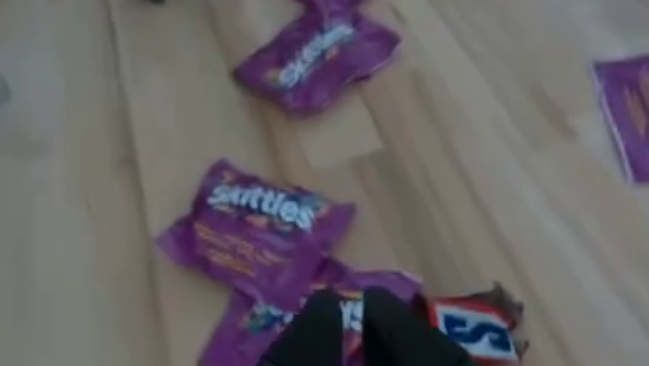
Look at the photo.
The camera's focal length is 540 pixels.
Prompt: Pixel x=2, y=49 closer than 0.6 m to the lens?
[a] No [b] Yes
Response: [b]

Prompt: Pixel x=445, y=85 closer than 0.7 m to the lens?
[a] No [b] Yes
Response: [b]

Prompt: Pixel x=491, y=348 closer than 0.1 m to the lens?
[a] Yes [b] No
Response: [b]

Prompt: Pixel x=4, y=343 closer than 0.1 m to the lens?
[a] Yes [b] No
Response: [b]

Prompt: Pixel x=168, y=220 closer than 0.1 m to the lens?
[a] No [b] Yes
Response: [a]

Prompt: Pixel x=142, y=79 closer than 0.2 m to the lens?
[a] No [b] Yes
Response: [a]

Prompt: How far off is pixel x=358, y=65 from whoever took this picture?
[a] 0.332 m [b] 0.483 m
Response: [a]

